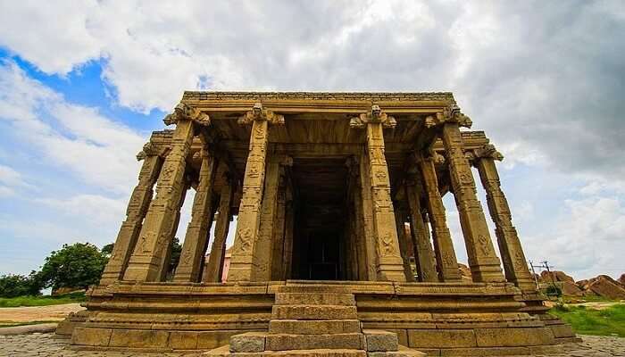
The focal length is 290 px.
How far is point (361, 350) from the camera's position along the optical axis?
4684 mm

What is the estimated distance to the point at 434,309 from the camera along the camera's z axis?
7121 mm

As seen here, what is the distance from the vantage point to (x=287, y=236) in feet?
55.3

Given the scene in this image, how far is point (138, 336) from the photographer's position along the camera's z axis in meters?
6.68

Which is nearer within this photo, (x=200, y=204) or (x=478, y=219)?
(x=478, y=219)

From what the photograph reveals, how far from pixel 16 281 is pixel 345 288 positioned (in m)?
53.7

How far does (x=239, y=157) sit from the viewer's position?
14977 millimetres

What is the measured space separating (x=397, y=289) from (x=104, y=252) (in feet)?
156

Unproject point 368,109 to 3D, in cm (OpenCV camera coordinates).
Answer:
(214, -266, 1108)

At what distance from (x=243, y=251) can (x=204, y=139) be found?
6.16 meters

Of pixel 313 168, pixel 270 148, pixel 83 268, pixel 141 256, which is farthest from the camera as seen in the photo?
pixel 83 268

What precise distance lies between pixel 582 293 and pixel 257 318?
53.6 m

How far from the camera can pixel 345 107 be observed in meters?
11.1

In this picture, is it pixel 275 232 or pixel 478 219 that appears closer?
pixel 478 219

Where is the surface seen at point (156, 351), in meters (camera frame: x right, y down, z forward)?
(-3.49, 3.87, 6.46)

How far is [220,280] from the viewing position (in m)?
14.6

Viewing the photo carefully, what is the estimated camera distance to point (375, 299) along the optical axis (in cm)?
726

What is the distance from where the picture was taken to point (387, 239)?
8.70 m

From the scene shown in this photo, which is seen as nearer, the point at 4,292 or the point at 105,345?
the point at 105,345

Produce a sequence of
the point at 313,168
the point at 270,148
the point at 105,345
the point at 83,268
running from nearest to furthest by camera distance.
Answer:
the point at 105,345, the point at 270,148, the point at 313,168, the point at 83,268

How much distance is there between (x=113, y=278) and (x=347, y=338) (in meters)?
10.4

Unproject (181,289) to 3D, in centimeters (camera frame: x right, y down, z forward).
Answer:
(-329, 279, 725)

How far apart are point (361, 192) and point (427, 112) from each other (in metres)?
4.52
